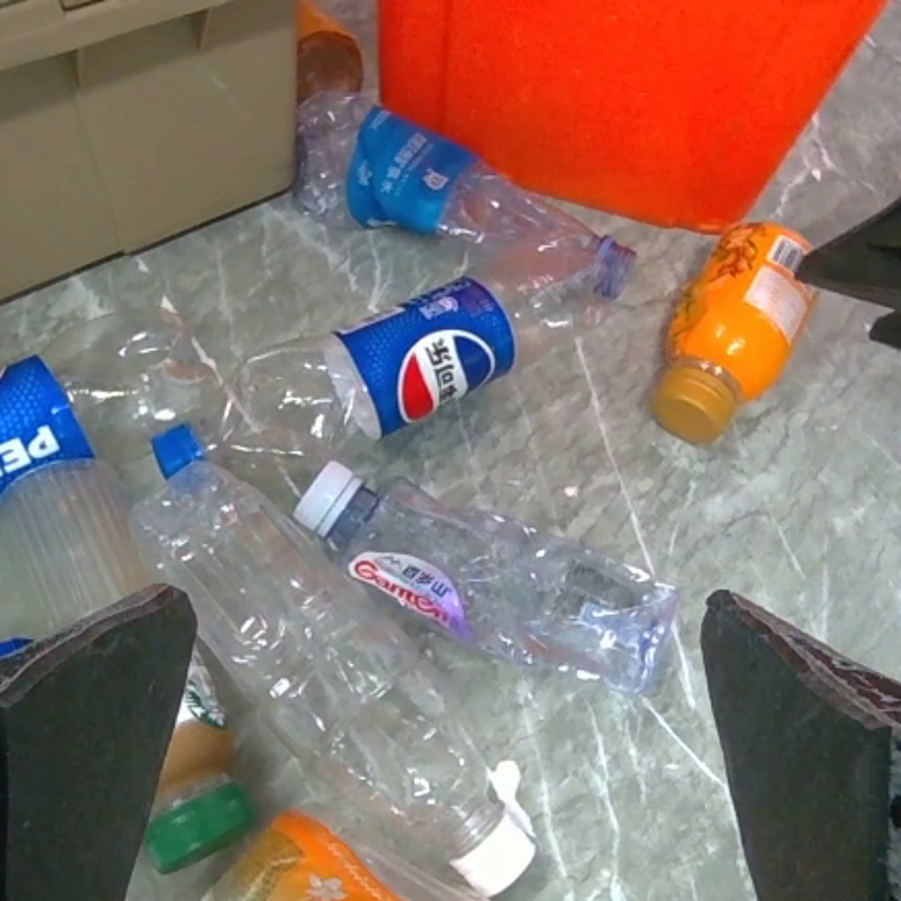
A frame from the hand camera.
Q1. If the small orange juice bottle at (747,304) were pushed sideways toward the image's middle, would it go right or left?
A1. left

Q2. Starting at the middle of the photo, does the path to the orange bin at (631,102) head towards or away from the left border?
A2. away from

